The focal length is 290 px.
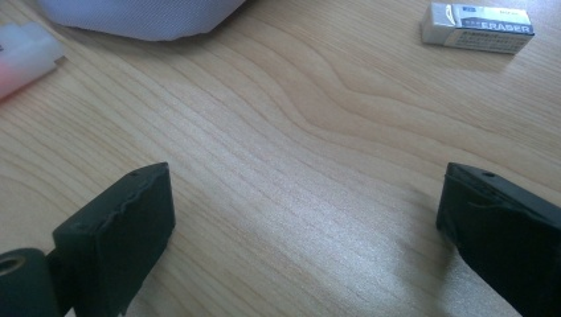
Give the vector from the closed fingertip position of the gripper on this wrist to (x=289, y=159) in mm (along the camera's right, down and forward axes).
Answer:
(-5, -6, -3)

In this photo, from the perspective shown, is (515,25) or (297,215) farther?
(515,25)

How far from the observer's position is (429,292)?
0.088 meters

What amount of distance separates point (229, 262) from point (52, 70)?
0.393 ft

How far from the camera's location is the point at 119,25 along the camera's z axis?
0.123 meters

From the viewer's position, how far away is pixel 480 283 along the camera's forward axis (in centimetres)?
8.9

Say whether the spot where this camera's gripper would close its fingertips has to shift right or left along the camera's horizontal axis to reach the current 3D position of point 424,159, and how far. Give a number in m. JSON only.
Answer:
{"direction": "right", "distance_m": 0.046}

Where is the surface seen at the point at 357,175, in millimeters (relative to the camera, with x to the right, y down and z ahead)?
(29, 6, 106)

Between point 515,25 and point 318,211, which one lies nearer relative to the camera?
point 318,211

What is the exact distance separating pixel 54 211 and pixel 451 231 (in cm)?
13.0

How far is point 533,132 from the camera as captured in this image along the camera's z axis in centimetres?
11.4

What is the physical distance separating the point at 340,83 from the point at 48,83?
0.129 m

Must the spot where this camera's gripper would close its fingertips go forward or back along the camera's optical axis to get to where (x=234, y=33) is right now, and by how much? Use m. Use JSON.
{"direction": "forward", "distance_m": 0.028}

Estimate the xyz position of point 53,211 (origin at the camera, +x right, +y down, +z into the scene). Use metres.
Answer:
(-0.079, 0.019, 0.100)

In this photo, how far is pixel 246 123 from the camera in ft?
0.382

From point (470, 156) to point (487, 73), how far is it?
47mm

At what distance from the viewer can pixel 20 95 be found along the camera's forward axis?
123mm

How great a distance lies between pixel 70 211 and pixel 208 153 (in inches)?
2.02

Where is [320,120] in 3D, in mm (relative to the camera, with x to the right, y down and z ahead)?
(17, -15, 117)

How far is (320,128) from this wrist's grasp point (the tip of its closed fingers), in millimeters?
20

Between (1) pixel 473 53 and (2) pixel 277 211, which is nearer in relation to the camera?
(2) pixel 277 211

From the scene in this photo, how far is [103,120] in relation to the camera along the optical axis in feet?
0.385

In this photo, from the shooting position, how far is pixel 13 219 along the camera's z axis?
0.099 metres

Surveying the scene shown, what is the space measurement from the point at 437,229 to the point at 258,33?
115 mm

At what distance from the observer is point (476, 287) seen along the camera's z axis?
8.9 cm
